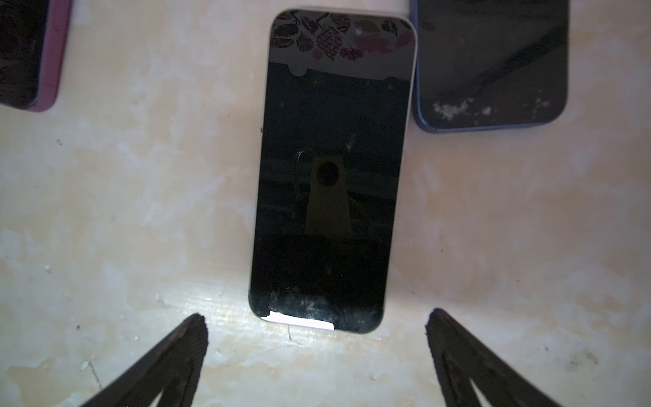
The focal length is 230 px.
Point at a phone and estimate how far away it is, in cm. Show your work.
Location: (491, 65)
Edge pixels: (416, 66), (567, 66)
Span in pixels = 567 - 416 = 151 px
True span ~ 7.0 cm
Distance from the camera = focal length * true span / span in pixels = 230 * 7.0 / 151 = 10.7 cm
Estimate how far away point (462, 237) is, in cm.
12.1
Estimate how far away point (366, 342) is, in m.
0.125
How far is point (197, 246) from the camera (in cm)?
12.7
